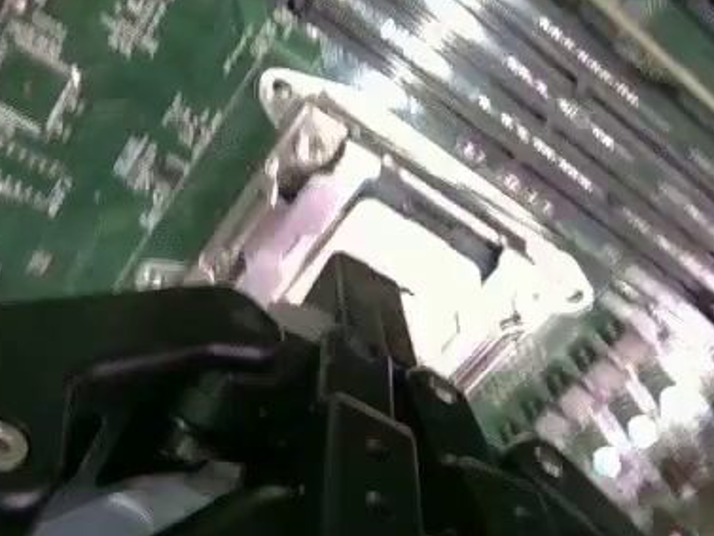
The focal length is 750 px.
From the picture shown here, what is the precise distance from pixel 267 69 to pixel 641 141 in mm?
90

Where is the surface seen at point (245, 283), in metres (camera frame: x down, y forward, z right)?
(0.004, 0.184, -0.028)

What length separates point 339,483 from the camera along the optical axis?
8.1cm

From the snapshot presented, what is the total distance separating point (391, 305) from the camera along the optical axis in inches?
5.90

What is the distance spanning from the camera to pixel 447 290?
19.3 centimetres

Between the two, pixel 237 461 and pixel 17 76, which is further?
pixel 17 76

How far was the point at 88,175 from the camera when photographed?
0.573 ft

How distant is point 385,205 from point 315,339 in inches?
2.42

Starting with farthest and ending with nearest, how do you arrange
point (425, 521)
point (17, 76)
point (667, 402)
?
point (667, 402) > point (17, 76) > point (425, 521)

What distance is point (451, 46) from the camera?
6.72 inches

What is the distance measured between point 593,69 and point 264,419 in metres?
0.117

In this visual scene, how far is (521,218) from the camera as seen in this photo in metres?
0.193

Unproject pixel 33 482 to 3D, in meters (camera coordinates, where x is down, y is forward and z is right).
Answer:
(0.020, 0.065, -0.030)

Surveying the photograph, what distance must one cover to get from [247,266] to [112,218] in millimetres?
35

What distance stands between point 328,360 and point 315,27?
84mm

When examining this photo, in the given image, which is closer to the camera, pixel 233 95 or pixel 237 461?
pixel 237 461

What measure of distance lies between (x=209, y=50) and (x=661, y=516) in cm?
20.5

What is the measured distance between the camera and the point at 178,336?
9.8cm

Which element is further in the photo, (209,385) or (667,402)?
(667,402)

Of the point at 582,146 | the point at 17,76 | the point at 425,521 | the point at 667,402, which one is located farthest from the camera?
the point at 667,402

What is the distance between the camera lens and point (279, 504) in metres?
0.083

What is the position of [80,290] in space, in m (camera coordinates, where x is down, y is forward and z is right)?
(0.006, 0.187, -0.071)

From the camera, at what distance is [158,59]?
0.543 feet
